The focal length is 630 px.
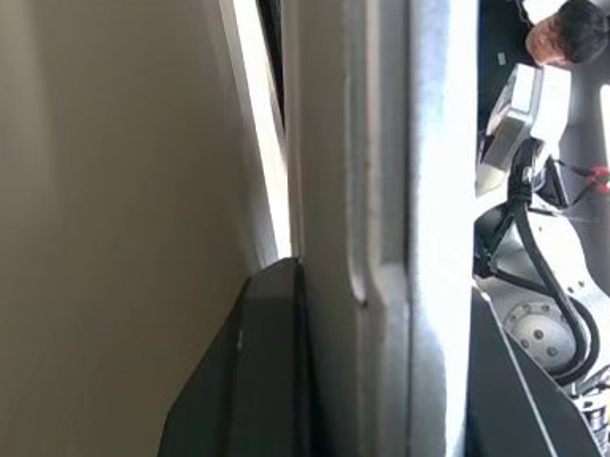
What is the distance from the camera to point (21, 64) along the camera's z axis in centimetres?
9.2

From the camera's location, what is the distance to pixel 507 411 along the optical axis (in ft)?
0.216

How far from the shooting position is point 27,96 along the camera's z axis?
9.2 cm

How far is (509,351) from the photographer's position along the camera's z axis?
2.92 inches

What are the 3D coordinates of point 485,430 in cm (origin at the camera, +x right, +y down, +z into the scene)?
(1.8, 2.0, 6.3)

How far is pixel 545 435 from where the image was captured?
0.064m

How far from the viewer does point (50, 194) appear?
0.305 ft

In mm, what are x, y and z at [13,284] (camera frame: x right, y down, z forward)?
(-40, 8, 85)

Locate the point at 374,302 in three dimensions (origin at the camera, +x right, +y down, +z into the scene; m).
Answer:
(0.006, 0.007, 0.057)

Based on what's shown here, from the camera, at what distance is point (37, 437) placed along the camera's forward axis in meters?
0.084

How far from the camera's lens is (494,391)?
68 millimetres

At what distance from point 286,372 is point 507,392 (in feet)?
0.079

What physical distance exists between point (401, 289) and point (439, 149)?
0.51 inches

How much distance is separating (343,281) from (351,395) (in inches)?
0.42

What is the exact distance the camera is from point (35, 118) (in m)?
0.093
